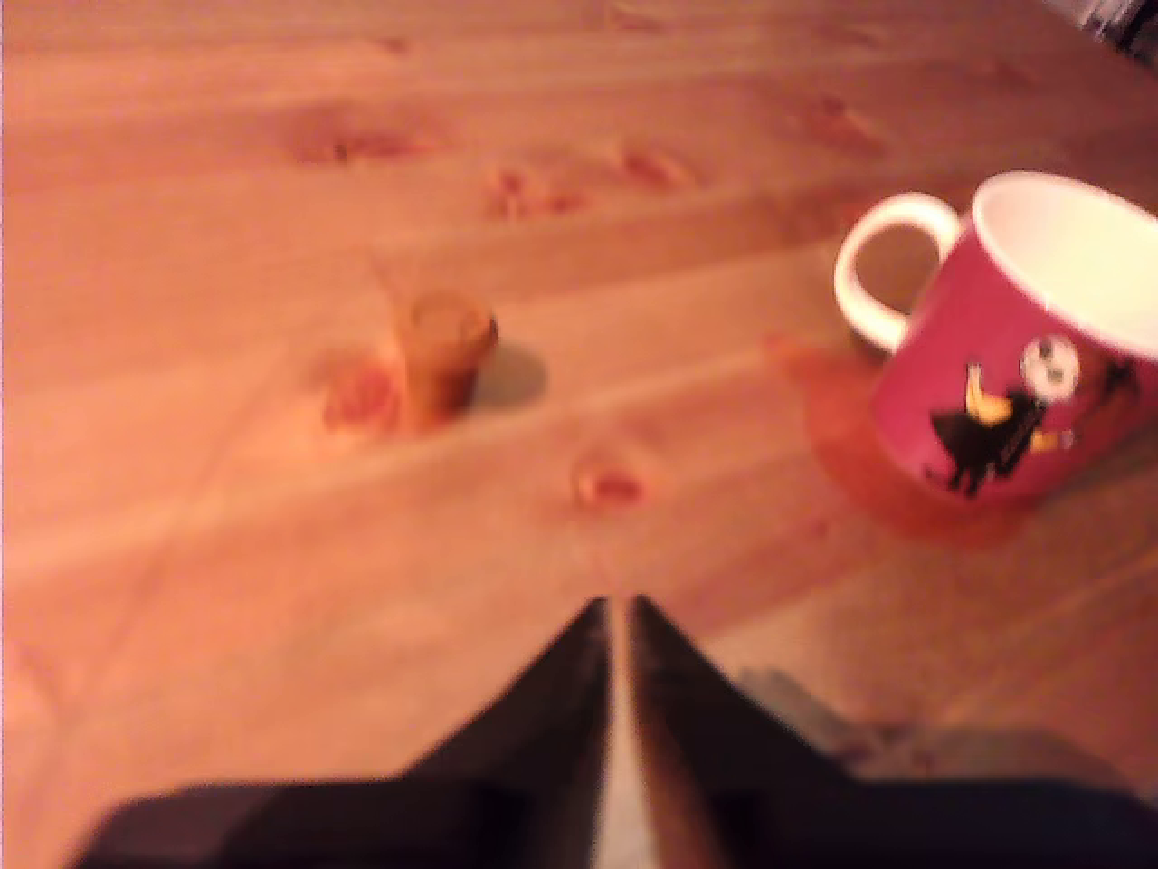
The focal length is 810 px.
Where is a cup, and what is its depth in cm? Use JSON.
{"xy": [1014, 343], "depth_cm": 23.3}
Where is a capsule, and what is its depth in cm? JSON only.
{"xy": [444, 353], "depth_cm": 23.4}
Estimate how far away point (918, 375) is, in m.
0.270
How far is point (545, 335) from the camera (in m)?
0.293
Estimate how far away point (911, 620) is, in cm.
25.0
